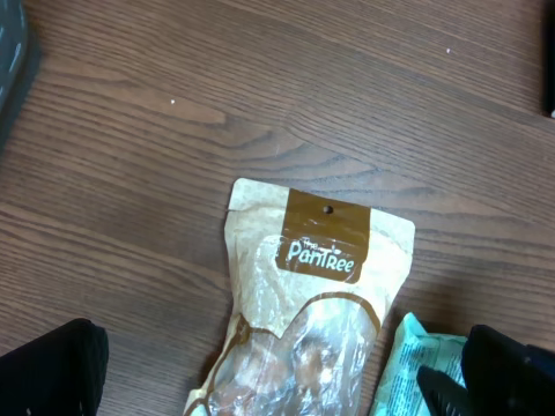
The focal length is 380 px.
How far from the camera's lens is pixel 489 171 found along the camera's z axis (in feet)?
1.064

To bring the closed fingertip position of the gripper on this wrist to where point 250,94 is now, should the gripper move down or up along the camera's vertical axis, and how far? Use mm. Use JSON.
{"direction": "up", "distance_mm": 127}

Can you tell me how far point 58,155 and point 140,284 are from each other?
12.0cm

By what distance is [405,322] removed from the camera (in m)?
0.289

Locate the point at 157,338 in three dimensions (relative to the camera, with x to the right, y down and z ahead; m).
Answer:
(-0.094, 0.102, 0.295)

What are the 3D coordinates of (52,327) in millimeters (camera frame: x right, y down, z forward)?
(-173, 92, 288)

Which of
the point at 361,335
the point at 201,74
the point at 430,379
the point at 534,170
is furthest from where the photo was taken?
the point at 534,170

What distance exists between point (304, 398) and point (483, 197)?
22.4 cm

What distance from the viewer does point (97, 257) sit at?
293mm

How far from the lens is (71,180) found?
0.293 meters

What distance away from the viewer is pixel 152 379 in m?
0.293

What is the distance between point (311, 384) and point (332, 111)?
0.215m

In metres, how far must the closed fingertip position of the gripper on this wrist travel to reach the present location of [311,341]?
0.195

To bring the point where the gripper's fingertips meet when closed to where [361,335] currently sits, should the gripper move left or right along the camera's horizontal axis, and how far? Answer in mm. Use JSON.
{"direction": "right", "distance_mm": 64}

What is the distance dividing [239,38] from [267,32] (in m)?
0.024

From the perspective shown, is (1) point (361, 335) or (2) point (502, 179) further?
(2) point (502, 179)

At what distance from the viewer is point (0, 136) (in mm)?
276

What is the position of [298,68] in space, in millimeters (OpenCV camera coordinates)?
(18, -116, 313)

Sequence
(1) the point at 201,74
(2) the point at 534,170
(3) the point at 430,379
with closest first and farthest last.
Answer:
(3) the point at 430,379 < (1) the point at 201,74 < (2) the point at 534,170

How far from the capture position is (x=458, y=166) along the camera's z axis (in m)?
0.322

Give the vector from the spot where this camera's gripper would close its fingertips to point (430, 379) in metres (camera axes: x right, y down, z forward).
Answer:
(0.102, 0.080, 0.151)

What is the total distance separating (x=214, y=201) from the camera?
0.992ft

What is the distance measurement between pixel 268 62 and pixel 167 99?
88mm

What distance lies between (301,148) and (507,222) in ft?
0.629

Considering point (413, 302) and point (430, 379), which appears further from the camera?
point (413, 302)

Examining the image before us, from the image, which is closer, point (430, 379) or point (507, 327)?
point (430, 379)

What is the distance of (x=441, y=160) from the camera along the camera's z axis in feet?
1.052
